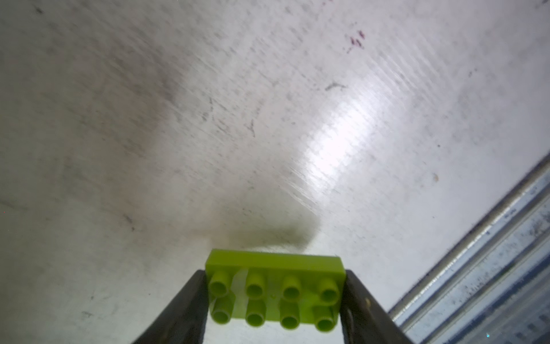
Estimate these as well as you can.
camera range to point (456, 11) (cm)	8.8
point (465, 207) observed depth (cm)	12.2
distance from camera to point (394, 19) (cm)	8.7
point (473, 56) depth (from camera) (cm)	9.5
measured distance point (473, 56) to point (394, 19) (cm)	4.6
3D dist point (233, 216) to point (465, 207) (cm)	14.6
